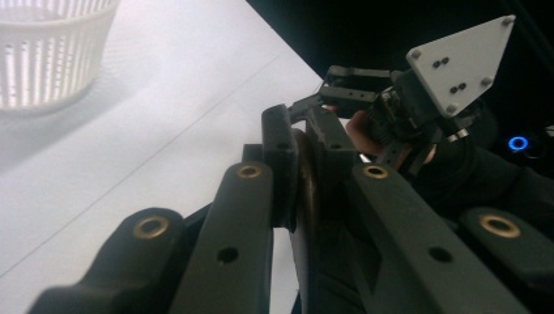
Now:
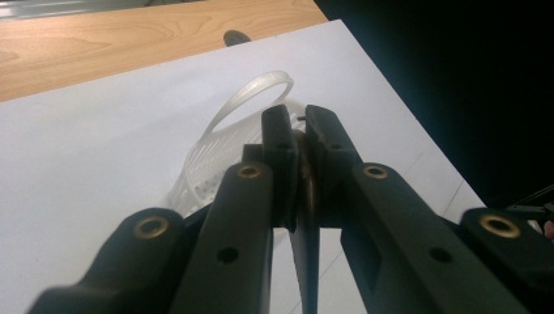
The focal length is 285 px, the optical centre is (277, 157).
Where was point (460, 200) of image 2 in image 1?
hidden
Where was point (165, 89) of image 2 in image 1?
out of view
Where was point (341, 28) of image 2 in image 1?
out of view
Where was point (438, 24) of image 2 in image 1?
out of view
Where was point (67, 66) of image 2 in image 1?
out of view
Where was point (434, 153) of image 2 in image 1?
[292, 58]
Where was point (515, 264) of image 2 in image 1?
on the gripper
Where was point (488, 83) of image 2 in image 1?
out of view
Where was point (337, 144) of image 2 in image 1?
on the gripper
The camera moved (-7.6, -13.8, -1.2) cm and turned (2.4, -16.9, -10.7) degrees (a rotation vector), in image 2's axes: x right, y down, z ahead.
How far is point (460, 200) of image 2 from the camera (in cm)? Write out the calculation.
Match in image 1: hidden, so can't triangulate
Estimated depth ≈ 50.4 cm
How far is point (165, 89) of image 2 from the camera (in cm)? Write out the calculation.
Match in image 1: out of view, so can't triangulate
Estimated depth ≈ 31.2 cm
